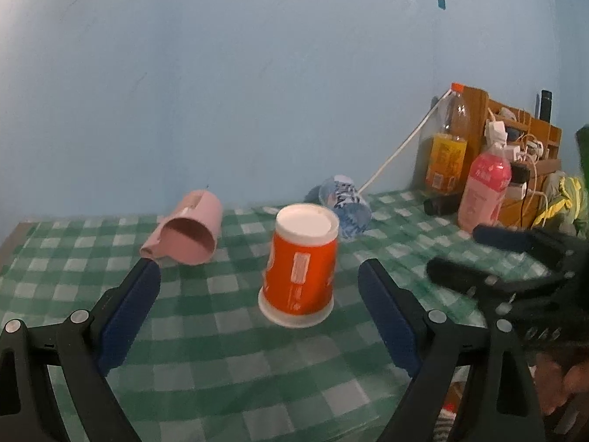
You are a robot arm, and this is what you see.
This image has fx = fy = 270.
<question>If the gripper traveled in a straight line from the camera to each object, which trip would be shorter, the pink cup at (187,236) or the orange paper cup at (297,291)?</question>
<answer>The orange paper cup.</answer>
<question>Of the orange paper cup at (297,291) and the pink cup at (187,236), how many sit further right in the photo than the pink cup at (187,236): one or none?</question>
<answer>One.</answer>
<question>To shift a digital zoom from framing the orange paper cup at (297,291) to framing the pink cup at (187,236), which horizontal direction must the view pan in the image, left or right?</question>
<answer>Left.</answer>
